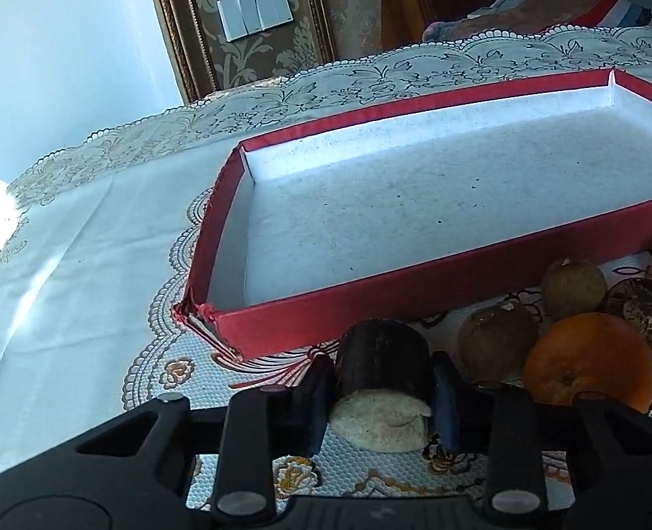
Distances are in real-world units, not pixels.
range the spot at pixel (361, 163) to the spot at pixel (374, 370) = 22.1 centimetres
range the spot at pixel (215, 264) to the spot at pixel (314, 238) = 6.3 centimetres
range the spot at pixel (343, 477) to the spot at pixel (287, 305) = 6.5 centimetres
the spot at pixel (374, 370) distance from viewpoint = 13.4 centimetres
